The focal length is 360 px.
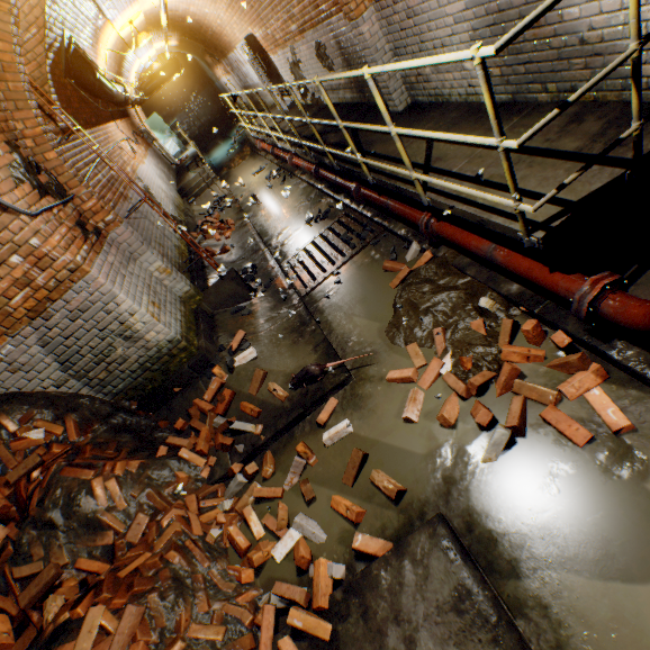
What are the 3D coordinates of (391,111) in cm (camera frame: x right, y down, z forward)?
(103, -329, 560)

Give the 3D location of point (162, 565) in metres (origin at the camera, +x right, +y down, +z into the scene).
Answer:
(-1.39, 2.06, 3.05)

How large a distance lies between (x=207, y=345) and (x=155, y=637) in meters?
3.07

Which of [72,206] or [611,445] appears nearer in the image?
[611,445]

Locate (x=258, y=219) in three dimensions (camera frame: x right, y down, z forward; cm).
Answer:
(-169, -264, 909)

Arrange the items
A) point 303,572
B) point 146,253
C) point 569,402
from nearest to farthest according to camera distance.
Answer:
1. point 569,402
2. point 303,572
3. point 146,253

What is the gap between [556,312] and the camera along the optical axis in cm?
301

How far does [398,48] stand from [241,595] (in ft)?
21.0

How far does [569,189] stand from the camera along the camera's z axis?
2.60 meters

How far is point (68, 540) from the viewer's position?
3.26 meters

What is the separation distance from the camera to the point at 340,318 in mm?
4771

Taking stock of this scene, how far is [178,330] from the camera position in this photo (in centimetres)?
475

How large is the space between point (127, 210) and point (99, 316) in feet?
10.0

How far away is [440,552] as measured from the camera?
7.85 feet

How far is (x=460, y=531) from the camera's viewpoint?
2.52 metres

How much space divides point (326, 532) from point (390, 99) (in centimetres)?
570

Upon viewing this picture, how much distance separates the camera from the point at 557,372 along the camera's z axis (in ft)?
9.29

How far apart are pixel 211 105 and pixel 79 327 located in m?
25.4

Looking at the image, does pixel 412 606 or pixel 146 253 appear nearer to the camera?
pixel 412 606

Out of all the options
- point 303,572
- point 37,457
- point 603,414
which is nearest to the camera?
point 603,414

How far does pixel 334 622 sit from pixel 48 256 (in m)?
4.14

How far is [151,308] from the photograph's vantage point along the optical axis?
450cm
